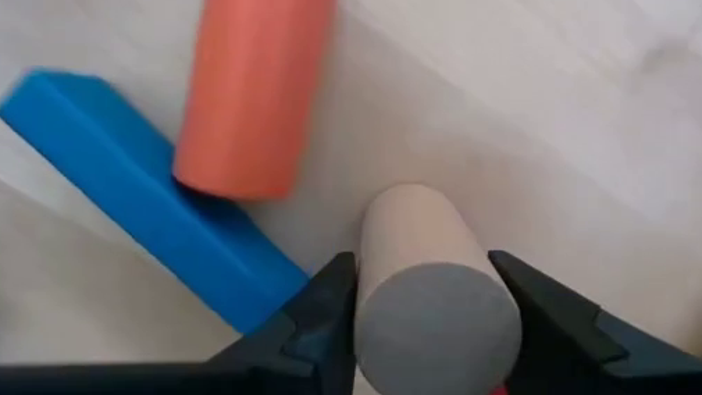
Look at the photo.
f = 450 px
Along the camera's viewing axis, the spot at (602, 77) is 0.129 meters out.
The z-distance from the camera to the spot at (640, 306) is 0.141 meters.
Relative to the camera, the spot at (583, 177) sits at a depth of 0.134 meters.
